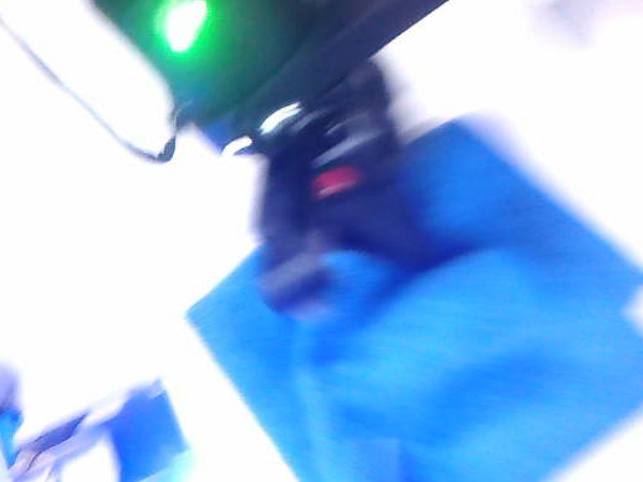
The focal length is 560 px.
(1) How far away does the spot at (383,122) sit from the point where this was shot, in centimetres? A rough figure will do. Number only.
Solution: 18
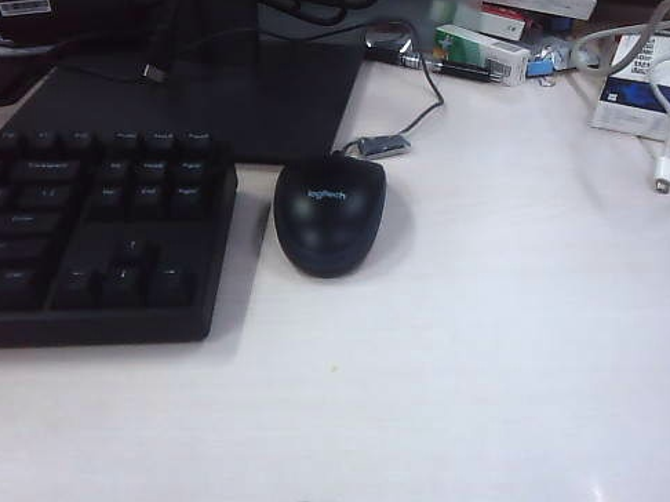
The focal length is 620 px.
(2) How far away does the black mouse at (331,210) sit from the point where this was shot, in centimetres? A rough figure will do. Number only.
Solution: 33
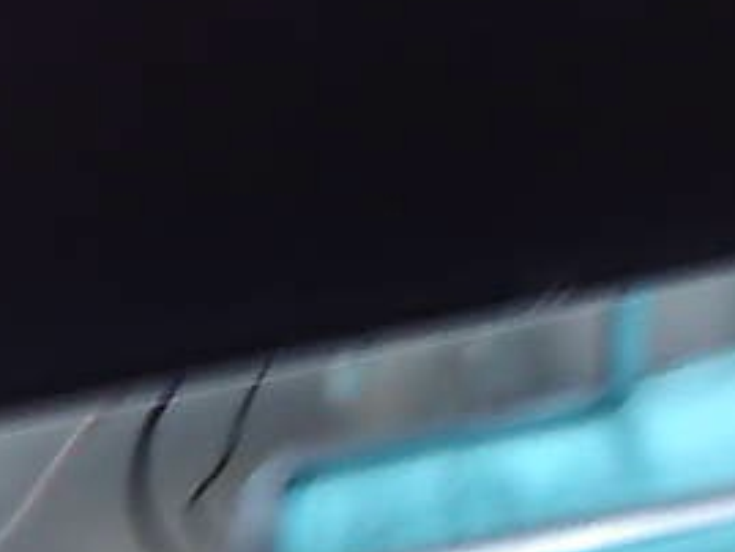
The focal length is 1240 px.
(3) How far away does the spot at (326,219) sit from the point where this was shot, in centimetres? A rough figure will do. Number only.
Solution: 48
